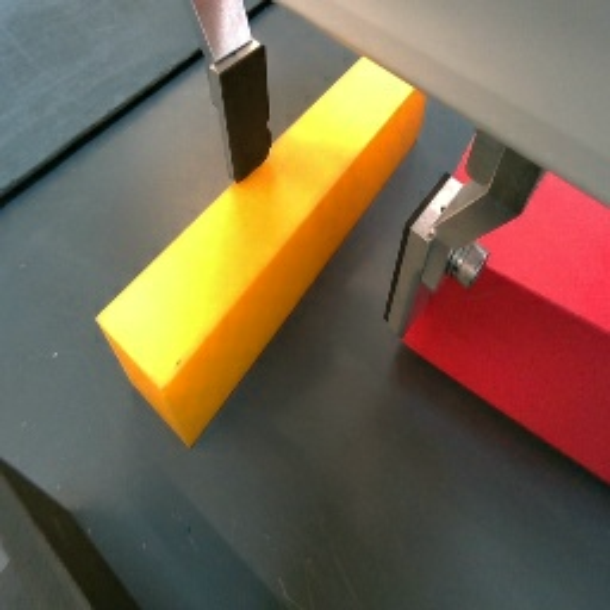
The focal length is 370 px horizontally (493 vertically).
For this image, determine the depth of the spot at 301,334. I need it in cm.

17.1 cm

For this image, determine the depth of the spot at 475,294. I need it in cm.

12.6 cm

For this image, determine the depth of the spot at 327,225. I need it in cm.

17.5 cm

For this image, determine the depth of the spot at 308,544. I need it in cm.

13.0 cm

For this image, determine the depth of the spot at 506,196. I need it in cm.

8.1 cm

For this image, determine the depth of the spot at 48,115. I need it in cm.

23.0 cm

